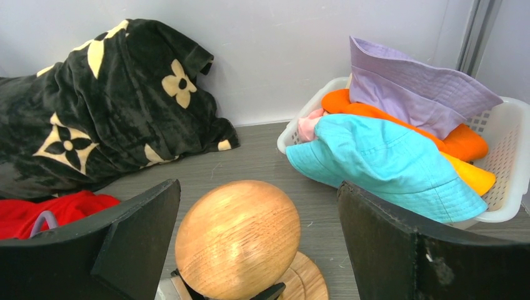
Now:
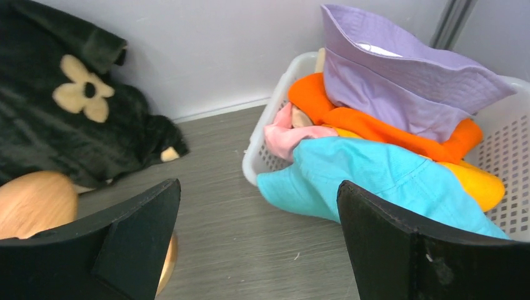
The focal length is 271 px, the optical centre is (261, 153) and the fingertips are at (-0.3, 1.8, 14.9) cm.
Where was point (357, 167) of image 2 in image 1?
[358, 133]
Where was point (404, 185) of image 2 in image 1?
[393, 146]
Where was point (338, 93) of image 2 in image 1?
[357, 96]
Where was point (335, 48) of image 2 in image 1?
[356, 61]
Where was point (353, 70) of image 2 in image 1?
[368, 78]
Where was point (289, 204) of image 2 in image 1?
[307, 166]
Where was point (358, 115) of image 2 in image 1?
[368, 107]
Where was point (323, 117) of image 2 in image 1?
[342, 109]
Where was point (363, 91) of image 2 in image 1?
[374, 93]
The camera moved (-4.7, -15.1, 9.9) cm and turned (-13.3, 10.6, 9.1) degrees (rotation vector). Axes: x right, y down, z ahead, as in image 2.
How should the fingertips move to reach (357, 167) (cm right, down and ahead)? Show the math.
Same point in image 1: (358, 133)
Lens distortion: small
Without the rotation = (358, 133) rotated by (13.3, -10.6, -9.1) degrees = (298, 59)
Disparity in y = 59 - 167 = -108 px
Pixels from centre = 59 - 153 = -94 px
Depth = (focal length · move down - pixels from centre · move ahead) / disparity = (271 · (-15.1) - (-94) · 9.9) / (-108) = (-4092.1 - (-930.6)) / (-108) = -3161.5 / (-108) = 29.3 cm
Right of the camera = (x - centre x) · depth / focal length = (357 - 261) · 29.3 / 271 = 10.4 cm
Down from the camera = (y - centre y) · depth / focal length = (167 - 153) · 29.3 / 271 = 1.5 cm
Offset = (right, down, depth) - fingertips = (10.4, 1.5, 29.3) - (-0.3, 1.8, 14.9) = (10.7, -0.3, 14.4) cm
Would closing now pinch that exact spot? no
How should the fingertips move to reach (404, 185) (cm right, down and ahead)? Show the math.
Same point in image 1: (393, 146)
Lens distortion: small
Without the rotation = (393, 146) rotated by (13.3, -10.6, -9.1) degrees = (332, 68)
Disparity in y = 68 - 185 = -117 px
Pixels from centre = 68 - 153 = -85 px
Depth = (focal length · move down - pixels from centre · move ahead) / disparity = (271 · (-15.1) - (-85) · 9.9) / (-117) = (-4092.1 - (-841.5)) / (-117) = -3250.6 / (-117) = 27.8 cm
Right of the camera = (x - centre x) · depth / focal length = (404 - 261) · 27.8 / 271 = 14.7 cm
Down from the camera = (y - centre y) · depth / focal length = (185 - 153) · 27.8 / 271 = 3.3 cm
Offset = (right, down, depth) - fingertips = (14.7, 3.3, 27.8) - (-0.3, 1.8, 14.9) = (15.0, 1.5, 12.9) cm
Would closing now pinch that exact spot? no
